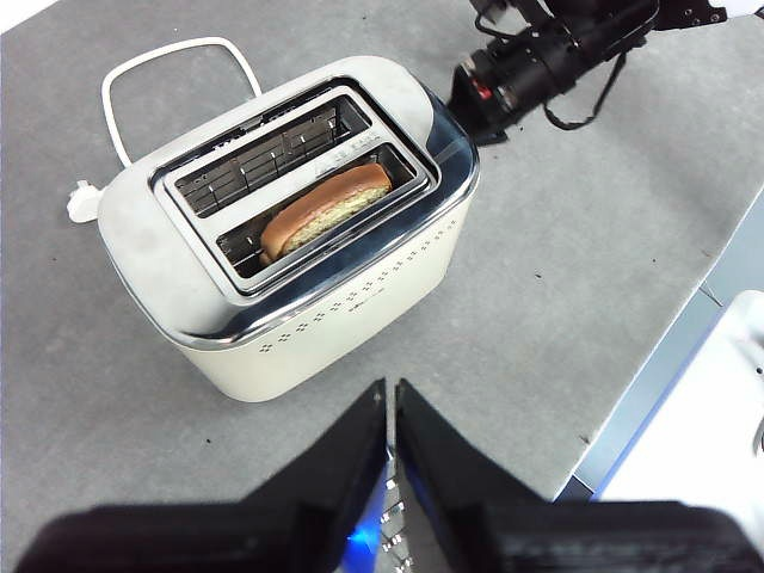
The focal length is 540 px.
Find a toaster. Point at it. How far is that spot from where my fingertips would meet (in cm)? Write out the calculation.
Where the fingertips would meet: at (390, 396), depth: about 13.3 cm
Toaster: at (359, 288), depth: about 36.5 cm
Forward = object depth - fingertip depth = 36.5 - 13.3 = 23.2 cm
Right of the fingertips: about -2.1 cm
Down from the fingertips: about -2.6 cm
Distance = sqrt(forward^2 + right^2 + down^2) = sqrt(23.2^2 + (-2.1)^2 + (-2.6)^2) = 23.4 cm
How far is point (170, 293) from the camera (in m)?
0.324
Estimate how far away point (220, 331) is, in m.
0.317
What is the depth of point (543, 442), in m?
0.486
